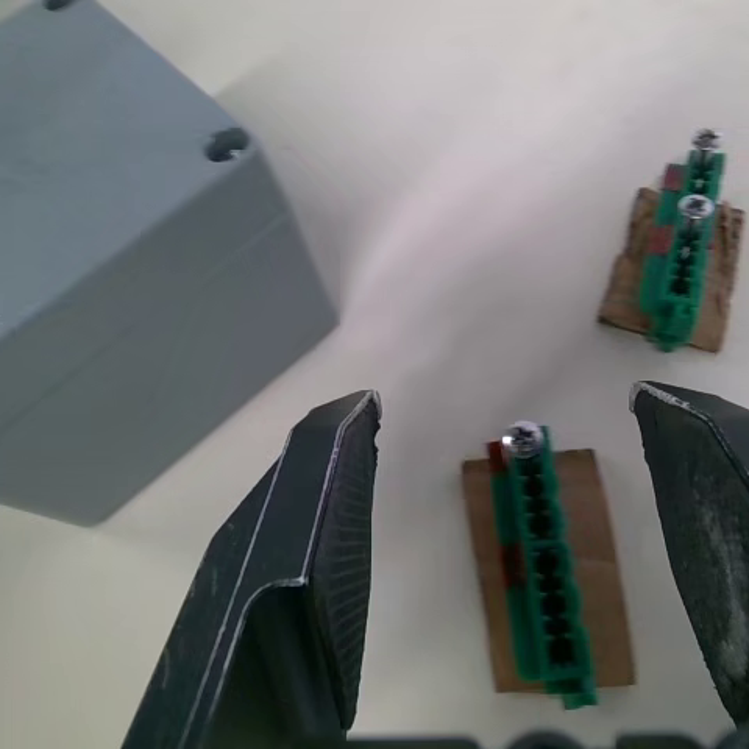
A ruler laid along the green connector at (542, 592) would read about 0.04 m.
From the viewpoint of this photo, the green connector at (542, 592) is 0.10 m away.
